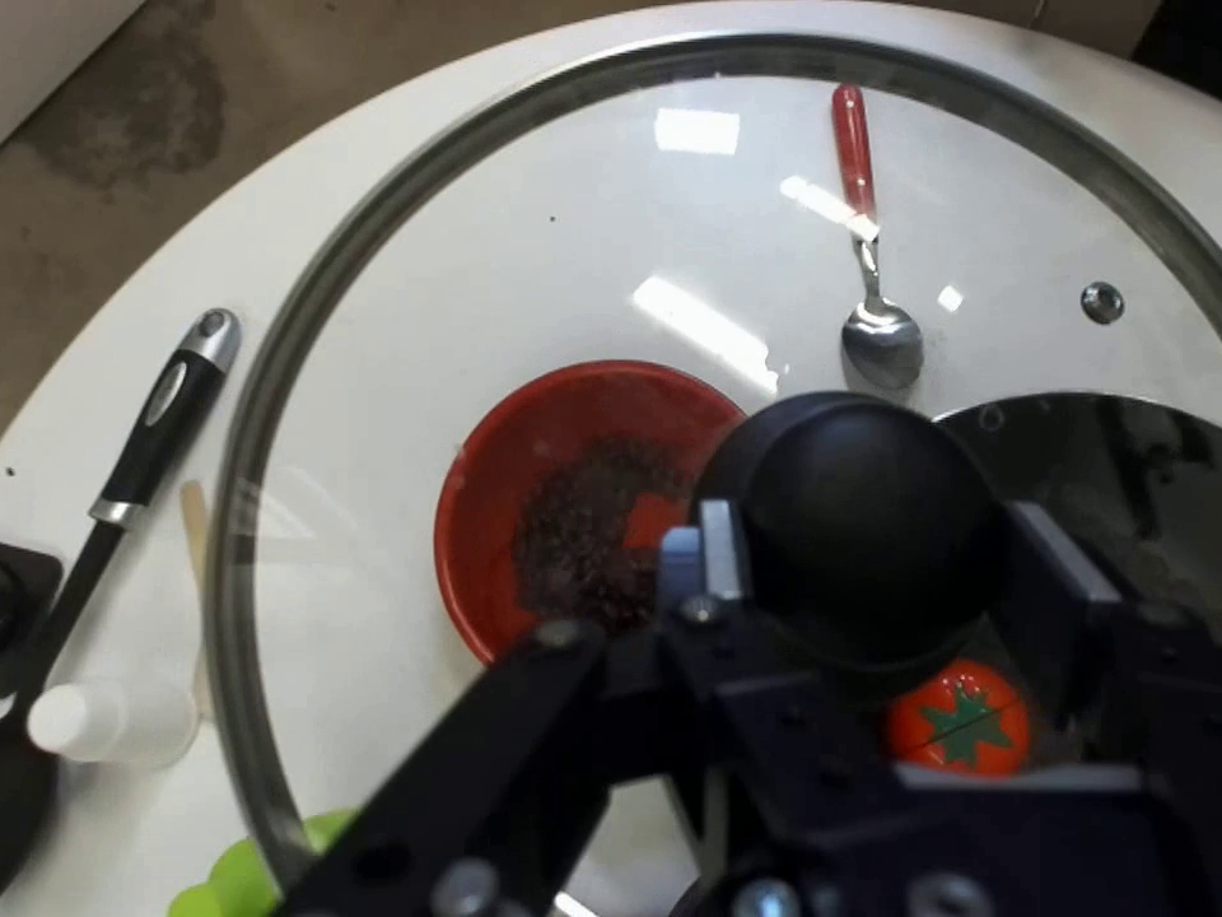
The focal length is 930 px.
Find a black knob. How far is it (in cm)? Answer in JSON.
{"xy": [872, 517], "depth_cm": 16.1}
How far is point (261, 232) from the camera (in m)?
0.559
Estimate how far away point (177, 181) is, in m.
1.477
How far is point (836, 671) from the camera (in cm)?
16.3
